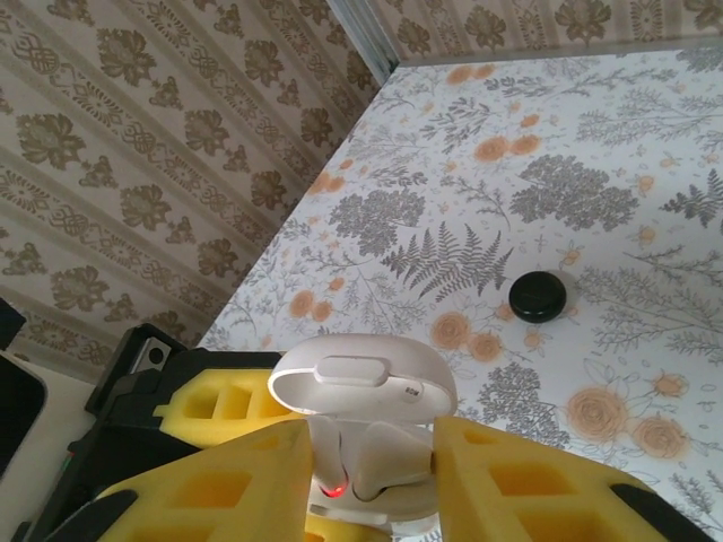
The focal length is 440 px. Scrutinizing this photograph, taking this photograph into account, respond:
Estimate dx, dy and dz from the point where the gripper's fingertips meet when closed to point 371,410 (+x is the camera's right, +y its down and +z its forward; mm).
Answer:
(0, -3, 9)

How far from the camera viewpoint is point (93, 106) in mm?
550

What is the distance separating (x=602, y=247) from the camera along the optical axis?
397 millimetres

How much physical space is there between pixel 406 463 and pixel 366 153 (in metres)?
0.622

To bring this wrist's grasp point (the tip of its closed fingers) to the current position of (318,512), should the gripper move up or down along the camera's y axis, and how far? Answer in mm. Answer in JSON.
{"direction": "down", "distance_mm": 20}

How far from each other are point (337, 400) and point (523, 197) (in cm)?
42.6

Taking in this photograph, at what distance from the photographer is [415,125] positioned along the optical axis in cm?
64.4

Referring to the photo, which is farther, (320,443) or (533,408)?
(533,408)

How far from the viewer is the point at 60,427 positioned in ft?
0.441

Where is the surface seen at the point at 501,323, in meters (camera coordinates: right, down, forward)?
(0.127, 0.049, 0.412)

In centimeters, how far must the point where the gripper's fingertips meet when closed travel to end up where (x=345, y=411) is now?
1.3

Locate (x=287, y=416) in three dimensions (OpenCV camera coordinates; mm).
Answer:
(-21, 39, 119)

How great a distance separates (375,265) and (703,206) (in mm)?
325

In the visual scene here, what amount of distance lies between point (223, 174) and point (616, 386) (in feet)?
1.943

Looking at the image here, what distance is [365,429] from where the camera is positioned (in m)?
0.099

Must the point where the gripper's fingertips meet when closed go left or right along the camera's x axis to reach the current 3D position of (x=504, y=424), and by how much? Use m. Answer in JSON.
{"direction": "right", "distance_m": 0.115}

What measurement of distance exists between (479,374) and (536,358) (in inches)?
2.02

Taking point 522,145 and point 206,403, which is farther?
point 522,145

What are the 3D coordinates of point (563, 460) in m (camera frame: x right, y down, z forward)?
(0.032, 0.030, 0.070)

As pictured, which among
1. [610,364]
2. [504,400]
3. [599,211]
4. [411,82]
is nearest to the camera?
[610,364]

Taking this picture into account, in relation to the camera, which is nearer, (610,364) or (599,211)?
(610,364)

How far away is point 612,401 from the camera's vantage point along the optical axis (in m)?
0.331

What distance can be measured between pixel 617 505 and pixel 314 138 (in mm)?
774

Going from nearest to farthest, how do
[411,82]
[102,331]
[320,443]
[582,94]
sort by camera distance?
[320,443] < [582,94] < [102,331] < [411,82]

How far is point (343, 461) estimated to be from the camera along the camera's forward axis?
0.095m

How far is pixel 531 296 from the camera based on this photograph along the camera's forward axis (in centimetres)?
38.9

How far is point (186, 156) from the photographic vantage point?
2.106 ft
